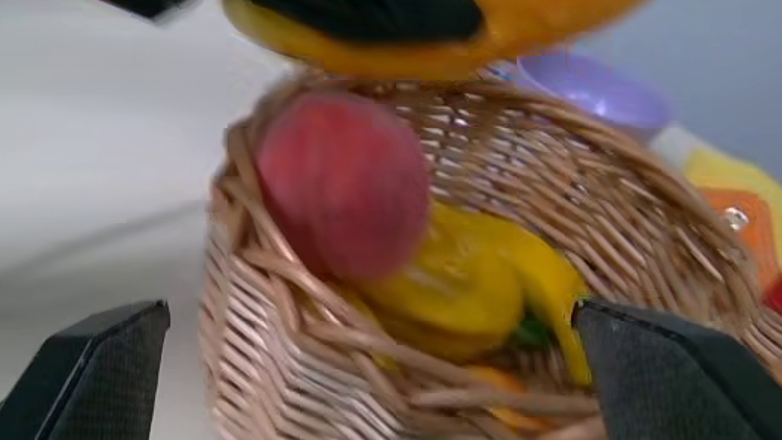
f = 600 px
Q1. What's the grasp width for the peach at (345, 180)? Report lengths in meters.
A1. It's about 0.06 m across.

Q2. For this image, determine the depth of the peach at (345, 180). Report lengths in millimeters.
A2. Close to 189 mm.

